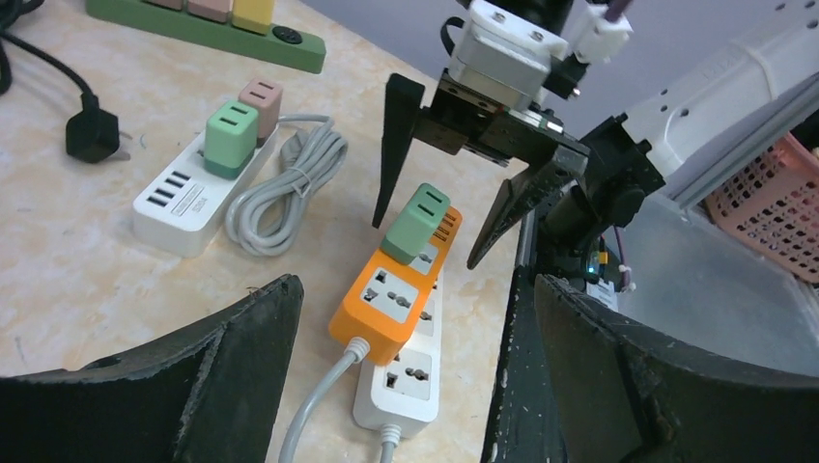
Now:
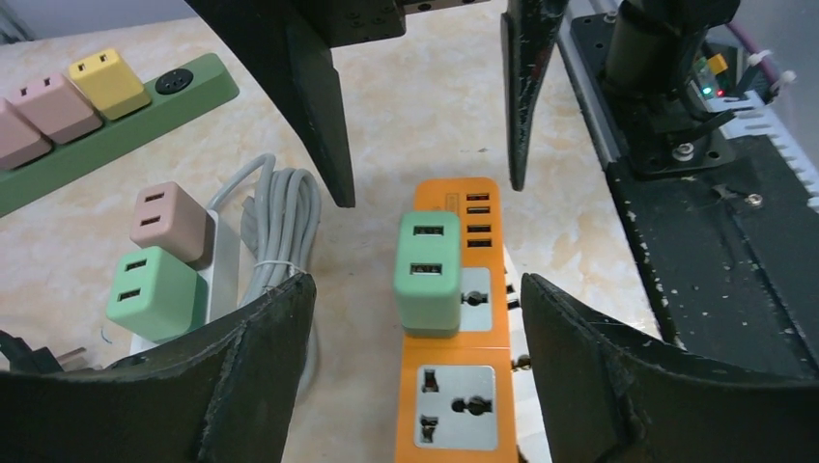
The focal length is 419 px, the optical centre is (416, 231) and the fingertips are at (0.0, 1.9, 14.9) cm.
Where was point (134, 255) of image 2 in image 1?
[239, 104]
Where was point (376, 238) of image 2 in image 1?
[362, 210]
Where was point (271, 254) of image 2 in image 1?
[304, 168]
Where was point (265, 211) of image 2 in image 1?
[314, 145]
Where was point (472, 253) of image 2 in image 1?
[434, 238]
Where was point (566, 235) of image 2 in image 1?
[475, 283]
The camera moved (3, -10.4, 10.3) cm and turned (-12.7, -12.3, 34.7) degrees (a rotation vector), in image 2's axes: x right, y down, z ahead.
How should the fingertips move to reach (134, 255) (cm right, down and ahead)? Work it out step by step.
Same point in image 1: (239, 104)
Lens distortion: small
Corrected for the turn = (239, 104) rotated by (12.7, 12.3, -34.7) degrees = (260, 115)
Shift in y = 115 - 255 = -140 px
Pixels from centre = 115 - 231 = -116 px
Depth = (focal length * move down - pixels from centre * move ahead) / shift = (419 * (-10.4) - (-116) * 10.3) / (-140) = (-4357.6 - (-1194.8)) / (-140) = -3162.8 / (-140) = 22.6 cm
Right of the camera: about -15.4 cm
Down from the camera: about 1.3 cm
From the fingertips = (right, down, depth) - fingertips = (-15.4, 1.3, 22.6) - (0.0, 1.9, 14.9) = (-15.4, -0.6, 7.7) cm
If I closed now, would that point be between the fingertips? no
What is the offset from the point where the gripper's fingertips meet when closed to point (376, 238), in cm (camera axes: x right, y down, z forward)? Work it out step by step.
Same point in image 1: (362, 210)
Lens distortion: small
Corrected for the turn = (362, 210) rotated by (12.7, 12.3, -34.7) degrees = (417, 129)
Shift in y = 129 - 238 = -109 px
Pixels from centre = 129 - 231 = -102 px
Depth = (focal length * move down - pixels from centre * move ahead) / shift = (419 * (-10.4) - (-102) * 10.3) / (-109) = (-4357.6 - (-1050.6)) / (-109) = -3307 / (-109) = 30.3 cm
Right of the camera = (x - centre x) * depth / focal length = (376 - 416) * 30.3 / 419 = -2.9 cm
Down from the camera = (y - centre y) * depth / focal length = (238 - 231) * 30.3 / 419 = 0.5 cm
From the fingertips = (right, down, depth) - fingertips = (-2.9, 0.5, 30.3) - (0.0, 1.9, 14.9) = (-2.9, -1.4, 15.4) cm
If I closed now, would that point be between the fingertips? no
